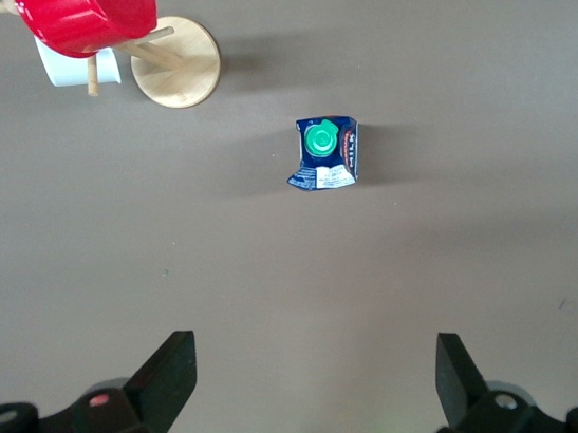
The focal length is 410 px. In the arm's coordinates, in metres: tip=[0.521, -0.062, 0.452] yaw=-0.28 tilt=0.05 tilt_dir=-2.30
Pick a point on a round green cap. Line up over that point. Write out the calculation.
Round green cap: pixel (320, 135)
Where the gripper would land: (341, 205)
Gap right in the image: about -0.014 m
Gap up in the image: about 0.097 m
Image right, in the arm's axes = (cos(yaw), sin(yaw)) = (cos(-0.28), sin(-0.28)) = (0.961, -0.276)
Image up, in the arm's axes = (-sin(yaw), cos(yaw)) = (0.276, 0.961)
Move = gap right * image right + gap up * image up = -0.014 * (0.961, -0.276) + 0.097 * (0.276, 0.961) = (0.013, 0.097) m
Target = tip + move = (0.521, -0.062) + (0.013, 0.097) = (0.534, 0.035) m
Length of the move = sqrt(0.013^2 + 0.097^2) = 0.098 m
Already lined up (within 0.02 m)? 0.098 >= 0.02, so no
